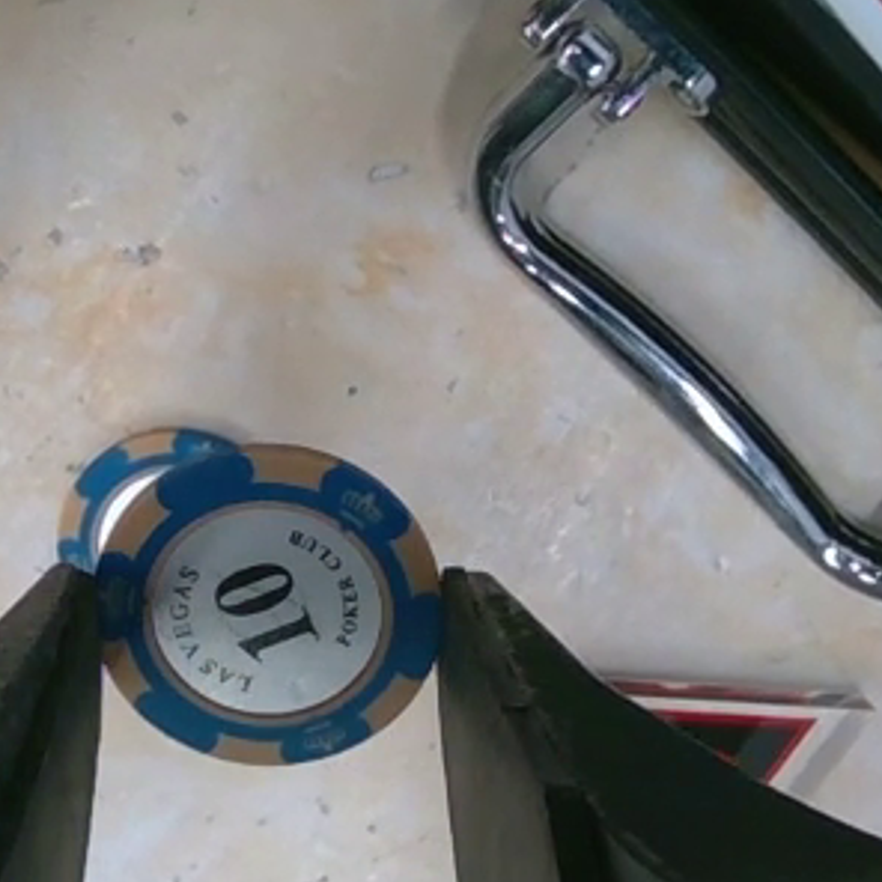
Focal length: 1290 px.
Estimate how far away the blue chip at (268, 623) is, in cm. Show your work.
True size: about 3.7 cm
Edges: (268, 445), (268, 761)
Size in pixels = 761 - 445 = 316 px
Depth = focal length * true size / size in pixels = 1290 * 3.7 / 316 = 15.1 cm
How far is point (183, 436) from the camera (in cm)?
21.6
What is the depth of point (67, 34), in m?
0.208
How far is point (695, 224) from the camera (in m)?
0.214
